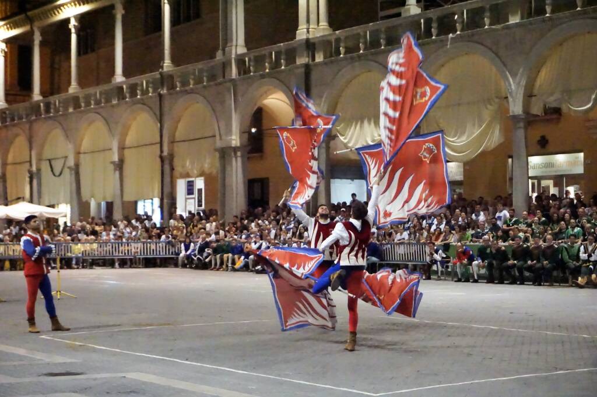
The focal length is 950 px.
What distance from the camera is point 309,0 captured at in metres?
36.1

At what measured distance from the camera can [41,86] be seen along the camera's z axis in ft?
205

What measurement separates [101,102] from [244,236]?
55.8 ft

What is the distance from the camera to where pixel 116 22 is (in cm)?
4803

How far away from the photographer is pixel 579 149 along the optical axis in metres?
33.6

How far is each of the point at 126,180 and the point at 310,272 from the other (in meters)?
34.3

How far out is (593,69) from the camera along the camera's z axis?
87.5 feet

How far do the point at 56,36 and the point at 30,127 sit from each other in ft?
32.0

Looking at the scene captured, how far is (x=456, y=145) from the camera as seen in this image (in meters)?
30.2

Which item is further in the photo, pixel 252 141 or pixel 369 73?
pixel 252 141

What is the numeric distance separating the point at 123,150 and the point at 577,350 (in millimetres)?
37232

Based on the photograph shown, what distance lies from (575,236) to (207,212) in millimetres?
21875

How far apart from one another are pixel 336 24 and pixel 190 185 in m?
11.6

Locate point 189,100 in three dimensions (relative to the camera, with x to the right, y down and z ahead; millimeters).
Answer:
(-4818, -4327, 42031)

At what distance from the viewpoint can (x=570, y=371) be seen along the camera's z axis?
10633 mm

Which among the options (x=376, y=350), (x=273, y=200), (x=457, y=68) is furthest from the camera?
(x=273, y=200)

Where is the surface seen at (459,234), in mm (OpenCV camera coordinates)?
(4673, 1039, 27500)

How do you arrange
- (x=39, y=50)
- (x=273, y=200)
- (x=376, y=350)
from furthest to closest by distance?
(x=39, y=50)
(x=273, y=200)
(x=376, y=350)

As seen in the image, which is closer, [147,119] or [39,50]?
[147,119]

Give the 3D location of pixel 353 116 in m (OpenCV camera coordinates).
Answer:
(1.97, -2.96, 34.25)

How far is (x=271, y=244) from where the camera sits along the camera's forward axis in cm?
3309

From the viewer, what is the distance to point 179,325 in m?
15.8

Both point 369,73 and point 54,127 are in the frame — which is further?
point 54,127
